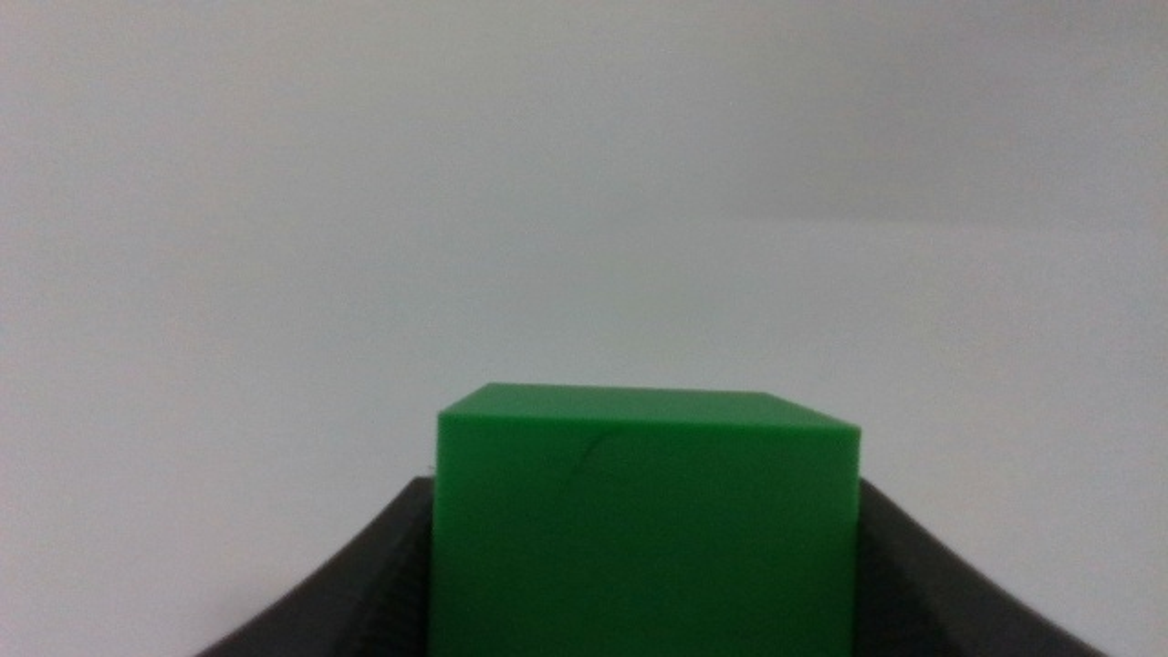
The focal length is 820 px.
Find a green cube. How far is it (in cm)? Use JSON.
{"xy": [646, 510], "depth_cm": 10.5}
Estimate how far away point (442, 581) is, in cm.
10.4
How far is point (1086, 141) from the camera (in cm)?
26.8
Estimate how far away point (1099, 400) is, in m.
0.26
